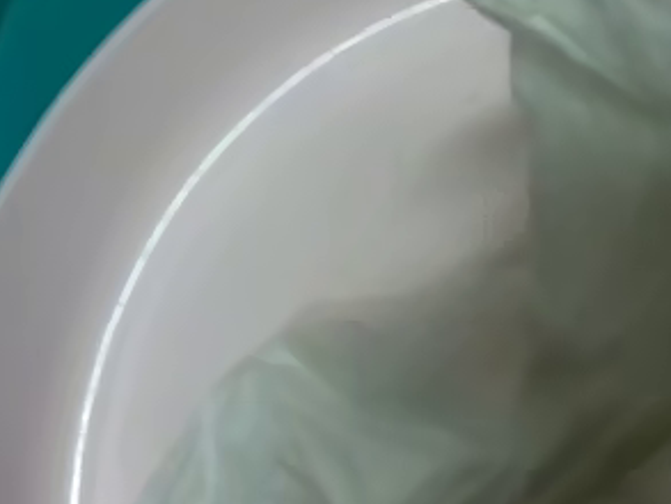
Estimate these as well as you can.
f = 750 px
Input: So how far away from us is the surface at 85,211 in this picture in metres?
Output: 0.119 m
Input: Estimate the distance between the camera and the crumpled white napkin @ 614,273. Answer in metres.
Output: 0.099 m
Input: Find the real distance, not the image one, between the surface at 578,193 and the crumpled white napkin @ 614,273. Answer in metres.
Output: 0.013 m
